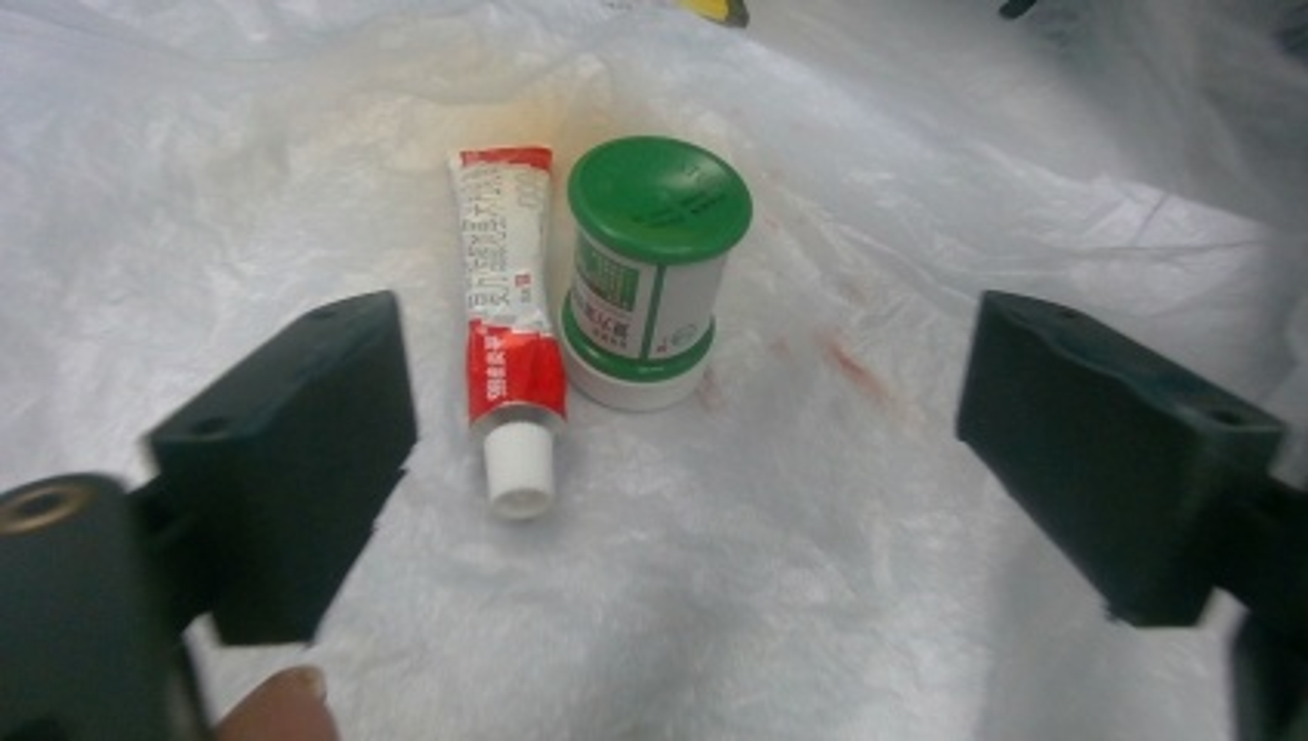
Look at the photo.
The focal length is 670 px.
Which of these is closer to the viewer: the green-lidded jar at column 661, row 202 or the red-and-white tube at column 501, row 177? green-lidded jar
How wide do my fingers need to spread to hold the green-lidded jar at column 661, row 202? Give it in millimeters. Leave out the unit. 31
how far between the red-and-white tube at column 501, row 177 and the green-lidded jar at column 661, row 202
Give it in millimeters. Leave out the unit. 83
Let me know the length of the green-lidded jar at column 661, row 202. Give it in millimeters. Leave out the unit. 64
